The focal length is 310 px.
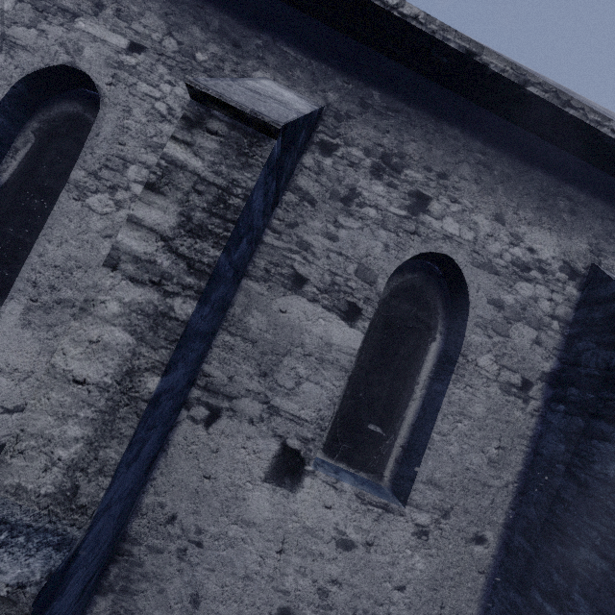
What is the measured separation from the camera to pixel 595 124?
3.21 meters

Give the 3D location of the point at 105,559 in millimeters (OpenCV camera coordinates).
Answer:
(-1711, 2134, 2602)

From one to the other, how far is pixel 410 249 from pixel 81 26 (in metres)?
4.20

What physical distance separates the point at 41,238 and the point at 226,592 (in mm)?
3856

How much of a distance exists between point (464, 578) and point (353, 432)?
1.79m

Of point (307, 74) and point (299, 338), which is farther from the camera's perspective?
point (307, 74)

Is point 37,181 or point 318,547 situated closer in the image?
point 318,547

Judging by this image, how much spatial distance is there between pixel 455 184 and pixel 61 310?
4.38 metres

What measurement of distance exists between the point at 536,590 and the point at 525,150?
459 cm

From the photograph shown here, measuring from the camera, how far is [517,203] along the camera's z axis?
361 cm

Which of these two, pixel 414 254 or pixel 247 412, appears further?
pixel 414 254

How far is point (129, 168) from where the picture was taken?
3.15m

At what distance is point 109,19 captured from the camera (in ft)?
10.7

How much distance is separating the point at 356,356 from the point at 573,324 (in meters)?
2.50

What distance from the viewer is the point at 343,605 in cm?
305

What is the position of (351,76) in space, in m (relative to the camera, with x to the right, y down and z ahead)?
(0.50, -2.63, 3.50)

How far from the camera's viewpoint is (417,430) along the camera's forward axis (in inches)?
140

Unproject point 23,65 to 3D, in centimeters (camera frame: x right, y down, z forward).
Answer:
(-288, -245, 312)

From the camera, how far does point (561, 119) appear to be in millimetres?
3311

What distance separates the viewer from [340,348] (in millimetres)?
3246

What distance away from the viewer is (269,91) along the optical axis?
2.76 meters
